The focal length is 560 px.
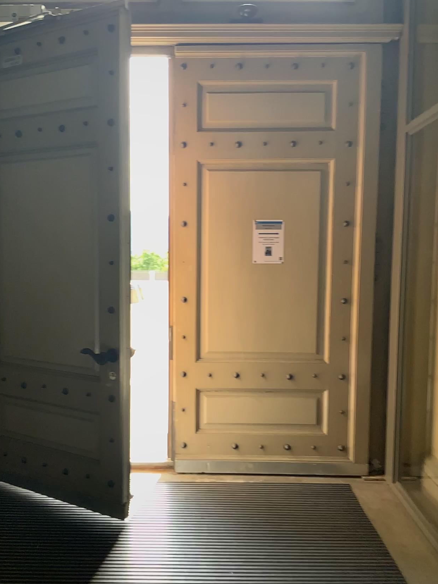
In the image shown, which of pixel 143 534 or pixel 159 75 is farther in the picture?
pixel 159 75

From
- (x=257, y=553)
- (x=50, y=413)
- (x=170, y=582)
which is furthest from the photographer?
(x=50, y=413)

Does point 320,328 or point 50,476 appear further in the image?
point 320,328

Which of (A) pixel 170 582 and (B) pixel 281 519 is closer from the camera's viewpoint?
(A) pixel 170 582

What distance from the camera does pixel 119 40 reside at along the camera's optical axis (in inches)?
122

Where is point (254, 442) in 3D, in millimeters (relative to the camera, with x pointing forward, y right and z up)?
(3949, 250, -1054)

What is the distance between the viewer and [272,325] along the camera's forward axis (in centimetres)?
389

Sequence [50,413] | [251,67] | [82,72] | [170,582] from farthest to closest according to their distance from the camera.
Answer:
[251,67], [50,413], [82,72], [170,582]

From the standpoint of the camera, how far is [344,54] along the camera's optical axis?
12.2ft

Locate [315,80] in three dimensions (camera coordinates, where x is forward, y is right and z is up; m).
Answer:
(3.75, 0.64, 1.40)

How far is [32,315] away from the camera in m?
3.55

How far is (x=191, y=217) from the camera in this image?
12.6 feet

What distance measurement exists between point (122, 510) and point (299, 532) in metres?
1.02

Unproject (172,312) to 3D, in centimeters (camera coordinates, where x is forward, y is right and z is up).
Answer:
(387, -32, -14)

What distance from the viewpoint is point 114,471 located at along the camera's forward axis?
324 centimetres

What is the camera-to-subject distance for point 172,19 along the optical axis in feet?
12.1

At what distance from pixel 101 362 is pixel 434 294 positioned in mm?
2172

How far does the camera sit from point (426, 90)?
3.62 meters

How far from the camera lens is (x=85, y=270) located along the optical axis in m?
3.30

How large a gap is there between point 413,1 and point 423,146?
0.89 metres

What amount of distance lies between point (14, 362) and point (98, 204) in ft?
4.10

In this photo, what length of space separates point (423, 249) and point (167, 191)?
5.75 feet

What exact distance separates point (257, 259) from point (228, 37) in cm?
146
